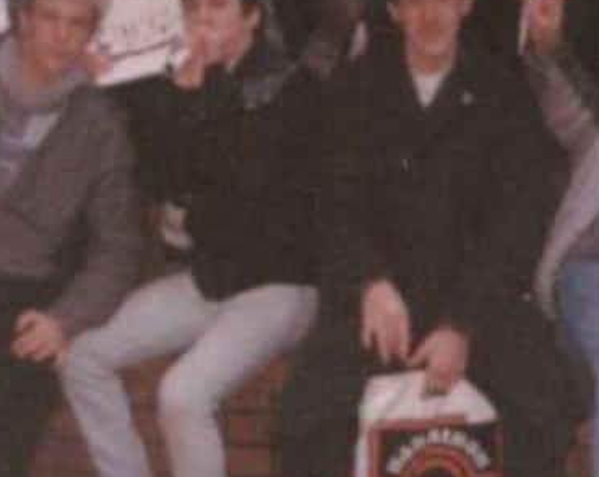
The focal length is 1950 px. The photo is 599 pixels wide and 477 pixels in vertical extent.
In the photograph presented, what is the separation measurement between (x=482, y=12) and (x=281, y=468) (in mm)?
1297

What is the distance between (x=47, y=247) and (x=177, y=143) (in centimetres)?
40

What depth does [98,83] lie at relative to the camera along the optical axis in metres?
4.78

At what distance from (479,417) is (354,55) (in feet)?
3.25

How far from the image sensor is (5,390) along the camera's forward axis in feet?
15.0

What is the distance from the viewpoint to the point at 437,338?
4362 millimetres

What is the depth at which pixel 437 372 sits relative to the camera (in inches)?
171

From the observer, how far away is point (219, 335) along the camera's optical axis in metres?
4.51

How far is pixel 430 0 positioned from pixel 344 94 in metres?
0.30

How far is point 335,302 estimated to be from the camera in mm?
4499

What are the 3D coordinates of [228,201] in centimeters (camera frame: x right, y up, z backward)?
(-17, 8, -456)

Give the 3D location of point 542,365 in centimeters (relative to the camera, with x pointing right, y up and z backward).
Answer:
(55, -29, -437)

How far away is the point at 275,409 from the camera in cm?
461

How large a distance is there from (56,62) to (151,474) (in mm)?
1031

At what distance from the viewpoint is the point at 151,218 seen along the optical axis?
5232 mm

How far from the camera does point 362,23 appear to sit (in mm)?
5034

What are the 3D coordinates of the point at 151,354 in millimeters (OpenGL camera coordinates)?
(-349, -275, -4654)

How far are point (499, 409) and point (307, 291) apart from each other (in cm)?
55
